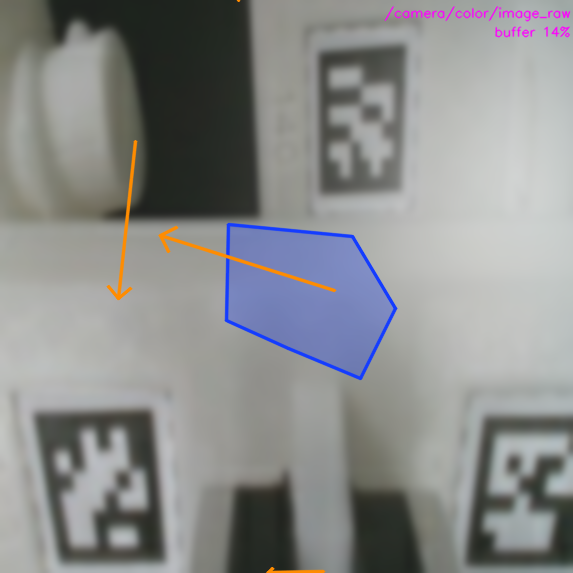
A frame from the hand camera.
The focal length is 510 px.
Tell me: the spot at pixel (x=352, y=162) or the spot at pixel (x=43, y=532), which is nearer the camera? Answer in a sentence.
Of the spot at pixel (x=352, y=162) and the spot at pixel (x=43, y=532), nearest the camera position is the spot at pixel (x=43, y=532).
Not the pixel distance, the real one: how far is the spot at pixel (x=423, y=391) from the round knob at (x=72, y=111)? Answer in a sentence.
Taking depth into account, the spot at pixel (x=423, y=391) and the round knob at (x=72, y=111) are 7.0 cm apart.
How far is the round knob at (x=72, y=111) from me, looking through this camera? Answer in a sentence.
In this image, the depth of the round knob at (x=72, y=111) is roughly 9.7 cm.
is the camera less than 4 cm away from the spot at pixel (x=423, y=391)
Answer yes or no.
no
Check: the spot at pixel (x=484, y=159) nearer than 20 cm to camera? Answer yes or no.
yes
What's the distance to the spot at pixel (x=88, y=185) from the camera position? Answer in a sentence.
Relative to the camera, the spot at pixel (x=88, y=185) sits at a depth of 9.8 cm.
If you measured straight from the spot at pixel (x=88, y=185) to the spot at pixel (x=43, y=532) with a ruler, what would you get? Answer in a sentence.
A straight line from the spot at pixel (x=88, y=185) to the spot at pixel (x=43, y=532) would be 3.6 cm long.
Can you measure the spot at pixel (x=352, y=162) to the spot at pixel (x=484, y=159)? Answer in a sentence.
A string stretched from the spot at pixel (x=352, y=162) to the spot at pixel (x=484, y=159) would measure 3.1 cm.
